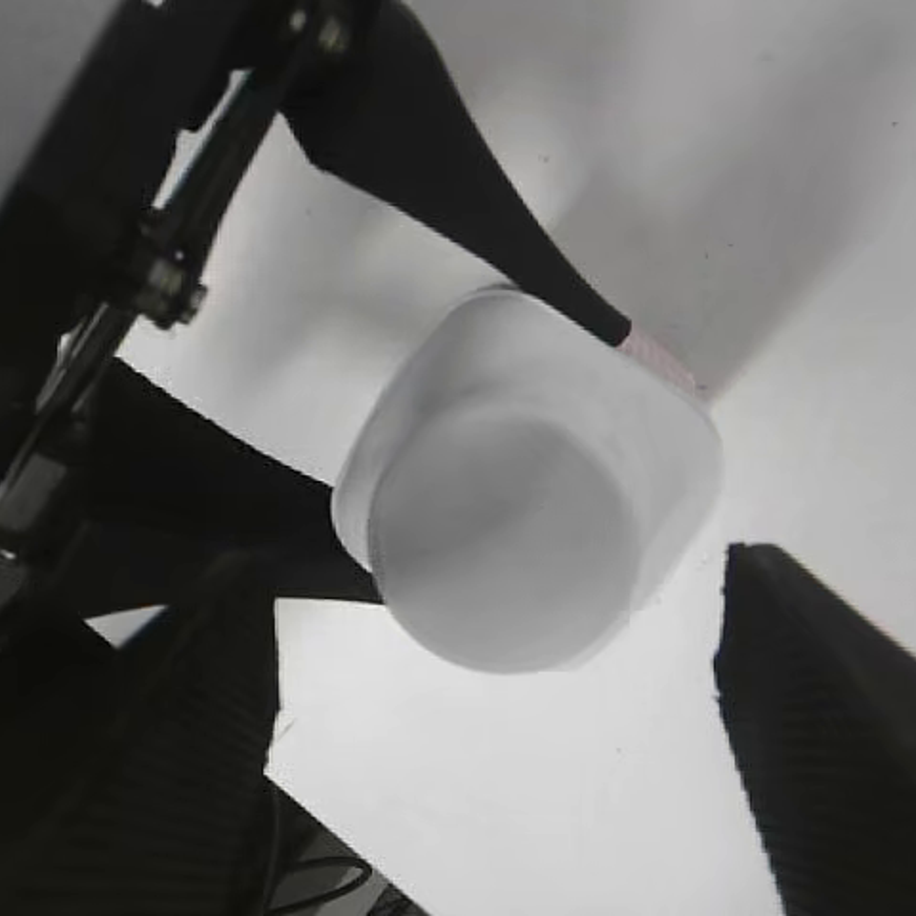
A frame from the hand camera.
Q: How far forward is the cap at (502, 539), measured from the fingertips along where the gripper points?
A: 1.6cm
